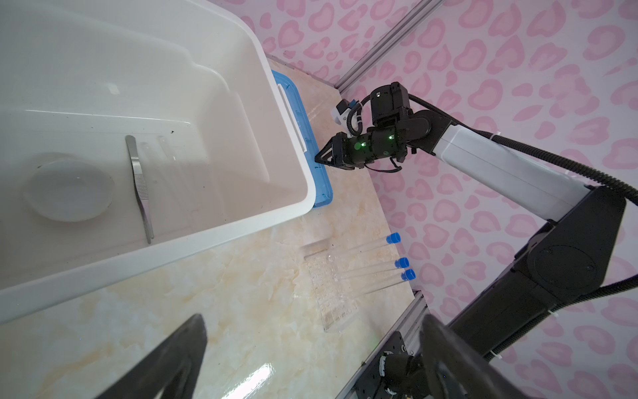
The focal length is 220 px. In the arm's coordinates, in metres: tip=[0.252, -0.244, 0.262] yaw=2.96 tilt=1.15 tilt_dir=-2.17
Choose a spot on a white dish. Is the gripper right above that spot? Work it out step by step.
White dish: at (69, 186)
Going straight down, the gripper lands at: (158, 335)
Offset right in the picture ≈ -0.124 m
Offset up in the picture ≈ 0.126 m
Picture right, in the arm's axes = (cos(yaw), sin(yaw)) = (cos(2.96), sin(2.96)) = (-0.984, 0.181)
Picture up, in the arm's axes = (-sin(yaw), cos(yaw)) = (-0.181, -0.984)
Move = offset right · picture right + offset up · picture up = -0.124 · (-0.984, 0.181) + 0.126 · (-0.181, -0.984) = (0.099, -0.146) m
Target = tip + move = (0.252, -0.244) + (0.099, -0.146) = (0.351, -0.390) m
Distance to move = √(0.099² + (-0.146)²) = 0.176 m
Lined up (within 0.02 m)? 0.176 ≥ 0.02, so no
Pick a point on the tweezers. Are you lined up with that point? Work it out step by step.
Tweezers: at (140, 186)
Going straight down, the gripper lands at: (158, 335)
Offset right in the picture ≈ -0.069 m
Offset up in the picture ≈ 0.155 m
Picture right, in the arm's axes = (cos(yaw), sin(yaw)) = (cos(2.96), sin(2.96)) = (-0.984, 0.181)
Picture up, in the arm's axes = (-sin(yaw), cos(yaw)) = (-0.181, -0.984)
Move = offset right · picture right + offset up · picture up = -0.069 · (-0.984, 0.181) + 0.155 · (-0.181, -0.984) = (0.040, -0.165) m
Target = tip + move = (0.252, -0.244) + (0.040, -0.165) = (0.292, -0.409) m
Distance to move = √(0.040² + (-0.165)²) = 0.170 m
Lined up (within 0.02 m)? 0.170 ≥ 0.02, so no
